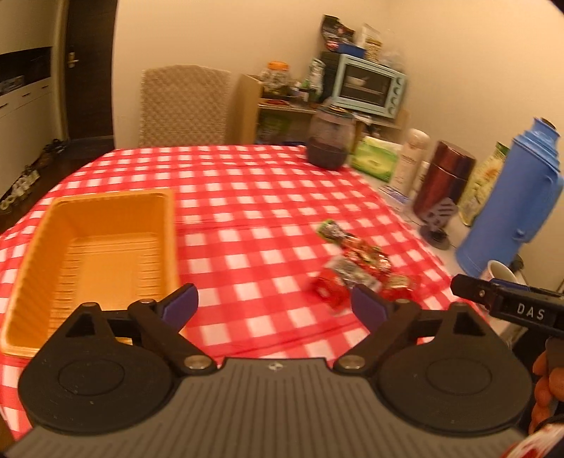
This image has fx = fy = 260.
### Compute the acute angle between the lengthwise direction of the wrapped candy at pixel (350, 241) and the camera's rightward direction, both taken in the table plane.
24 degrees

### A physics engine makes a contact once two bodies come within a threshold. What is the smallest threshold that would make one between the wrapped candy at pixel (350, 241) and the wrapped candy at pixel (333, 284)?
4 centimetres

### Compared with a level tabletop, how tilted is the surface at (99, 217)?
76 degrees

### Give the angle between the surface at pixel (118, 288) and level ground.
1 degree

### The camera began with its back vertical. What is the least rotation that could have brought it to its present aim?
37 degrees

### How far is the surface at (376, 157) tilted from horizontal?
64 degrees

